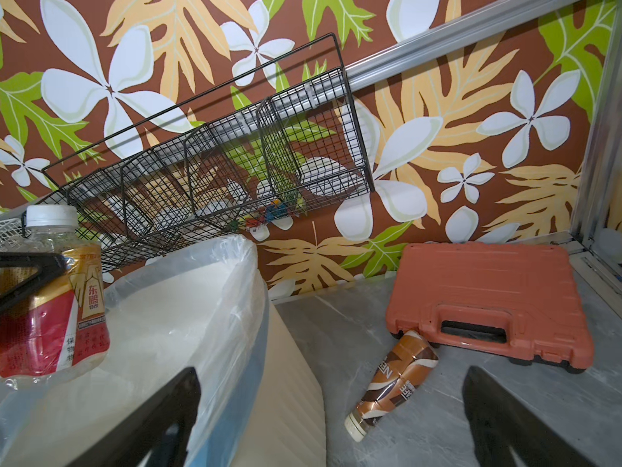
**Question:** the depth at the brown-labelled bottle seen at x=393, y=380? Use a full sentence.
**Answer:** In this image, the depth of the brown-labelled bottle seen at x=393, y=380 is roughly 37.2 centimeters.

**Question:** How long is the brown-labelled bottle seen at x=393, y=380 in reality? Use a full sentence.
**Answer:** The span of the brown-labelled bottle seen at x=393, y=380 along its longest direction is 16.7 centimeters.

